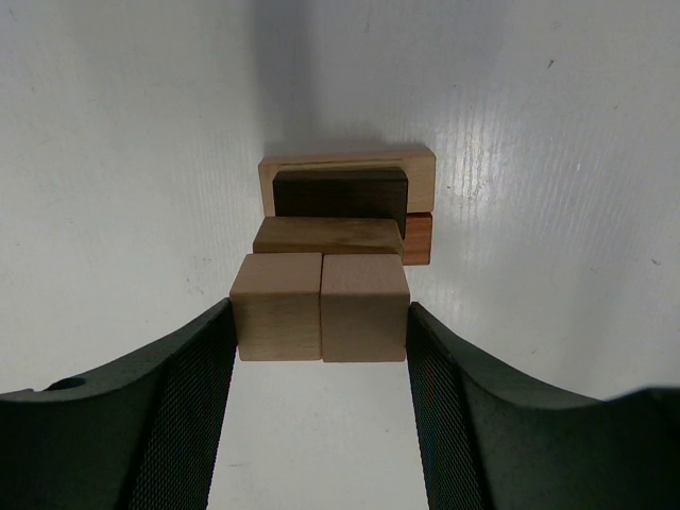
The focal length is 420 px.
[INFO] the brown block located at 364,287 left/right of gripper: Right
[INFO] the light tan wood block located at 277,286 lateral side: Left
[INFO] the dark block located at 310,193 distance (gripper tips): 6 cm
